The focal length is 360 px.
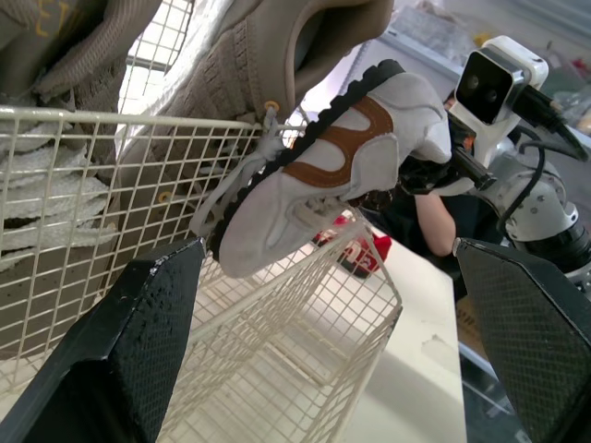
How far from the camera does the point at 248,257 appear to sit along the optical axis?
0.208 metres

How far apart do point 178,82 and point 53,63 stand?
0.105 m

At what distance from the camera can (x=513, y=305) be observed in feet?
0.247

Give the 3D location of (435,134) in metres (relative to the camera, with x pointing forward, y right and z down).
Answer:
(0.197, 0.075, -0.048)

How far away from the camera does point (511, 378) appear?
7.6cm

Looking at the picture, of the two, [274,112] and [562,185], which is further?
[562,185]

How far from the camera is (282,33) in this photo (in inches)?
6.85

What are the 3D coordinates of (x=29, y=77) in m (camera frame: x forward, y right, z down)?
(0.100, -0.074, -0.040)

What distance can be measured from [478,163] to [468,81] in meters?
0.060

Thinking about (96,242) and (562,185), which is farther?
(562,185)

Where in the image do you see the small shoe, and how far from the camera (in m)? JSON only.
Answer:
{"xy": [323, 176], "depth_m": 0.196}

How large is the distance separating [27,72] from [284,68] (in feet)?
0.372

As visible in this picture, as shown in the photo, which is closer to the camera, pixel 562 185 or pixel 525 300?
pixel 525 300

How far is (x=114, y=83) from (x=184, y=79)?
0.078 m

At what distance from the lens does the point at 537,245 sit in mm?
331

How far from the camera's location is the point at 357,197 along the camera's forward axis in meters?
0.205

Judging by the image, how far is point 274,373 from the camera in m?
0.323

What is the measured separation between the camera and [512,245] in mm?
355
